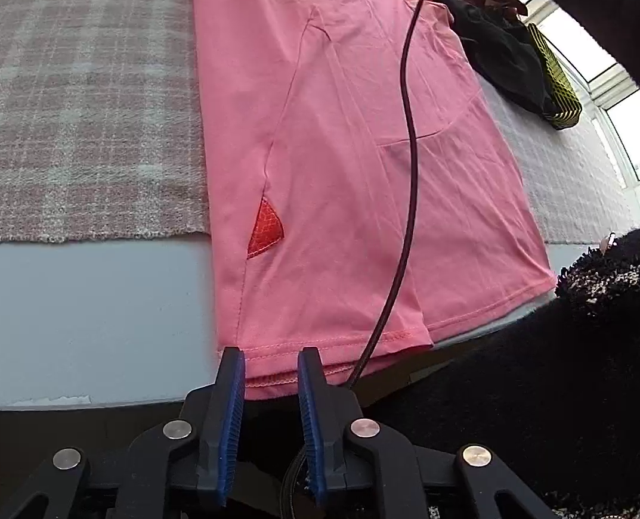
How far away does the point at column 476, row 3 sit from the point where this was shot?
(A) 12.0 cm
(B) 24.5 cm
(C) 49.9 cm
C
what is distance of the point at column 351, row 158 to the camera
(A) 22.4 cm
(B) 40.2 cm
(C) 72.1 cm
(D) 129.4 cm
A
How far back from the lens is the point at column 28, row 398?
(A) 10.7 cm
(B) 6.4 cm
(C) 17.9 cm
A
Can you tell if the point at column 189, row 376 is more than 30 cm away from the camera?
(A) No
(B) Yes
A
